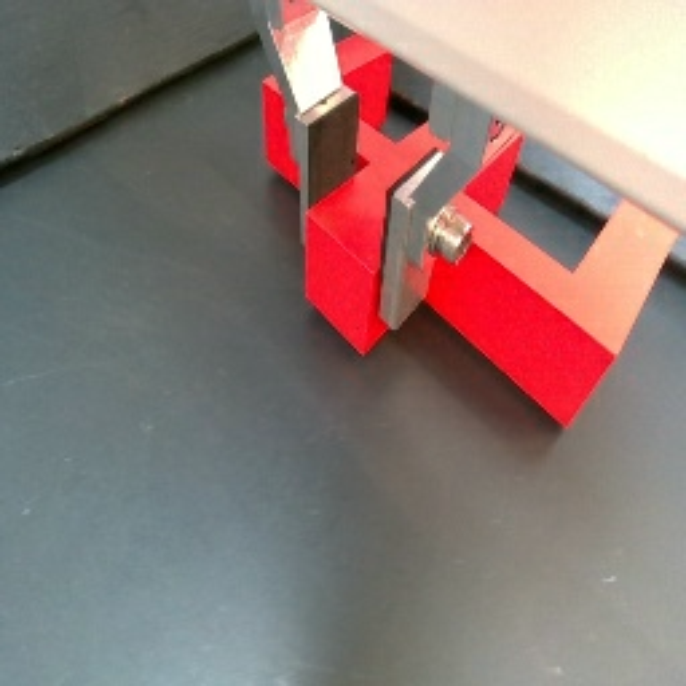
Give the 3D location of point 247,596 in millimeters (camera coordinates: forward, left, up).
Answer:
(113, 24, -51)

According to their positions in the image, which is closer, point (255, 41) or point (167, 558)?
point (167, 558)

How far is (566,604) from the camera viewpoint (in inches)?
4.61

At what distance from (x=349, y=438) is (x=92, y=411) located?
0.279ft

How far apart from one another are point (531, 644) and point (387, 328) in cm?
8.7

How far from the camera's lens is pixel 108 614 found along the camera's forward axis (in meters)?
0.109

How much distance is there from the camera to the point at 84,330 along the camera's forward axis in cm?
15.3

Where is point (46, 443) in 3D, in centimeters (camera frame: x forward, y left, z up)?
(13.1, 9.1, -2.3)

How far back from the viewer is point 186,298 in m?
0.163

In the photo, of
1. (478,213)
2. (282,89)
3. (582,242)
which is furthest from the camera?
(582,242)

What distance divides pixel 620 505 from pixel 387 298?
8.9 cm

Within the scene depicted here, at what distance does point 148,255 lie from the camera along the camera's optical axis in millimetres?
173

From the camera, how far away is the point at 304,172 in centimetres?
14.6

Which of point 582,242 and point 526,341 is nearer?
point 526,341

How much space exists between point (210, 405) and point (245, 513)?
0.032 metres

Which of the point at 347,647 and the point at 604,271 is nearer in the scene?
the point at 347,647

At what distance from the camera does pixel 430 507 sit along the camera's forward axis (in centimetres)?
12.9

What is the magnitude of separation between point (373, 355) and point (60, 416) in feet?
0.351

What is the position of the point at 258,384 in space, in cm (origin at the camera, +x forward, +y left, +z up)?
(14.7, 2.7, -1.0)

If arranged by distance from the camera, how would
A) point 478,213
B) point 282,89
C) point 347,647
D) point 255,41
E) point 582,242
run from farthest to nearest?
point 255,41 → point 582,242 → point 478,213 → point 282,89 → point 347,647

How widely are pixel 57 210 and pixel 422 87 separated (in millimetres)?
189

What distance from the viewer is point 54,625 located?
4.22 inches

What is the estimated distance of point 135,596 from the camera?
0.112 m
